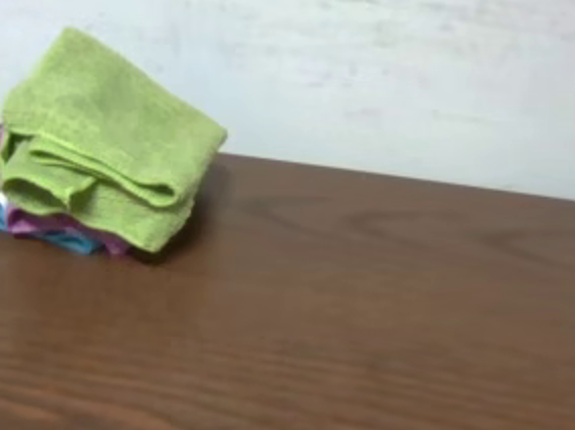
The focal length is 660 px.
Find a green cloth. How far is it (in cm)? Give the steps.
Location: (108, 149)
Opposite edges: (7, 98), (194, 191)
Apparent size = √((194 − 7)² + (191 − 98)²) = 209 px
Real size ≈ 13.0 cm
Distance from the camera = focal length × real size / apparent size = 660 × 13.0 / 209 = 41.1 cm
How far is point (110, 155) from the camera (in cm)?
40.4
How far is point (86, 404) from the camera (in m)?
0.33
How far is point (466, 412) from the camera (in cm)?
36.3
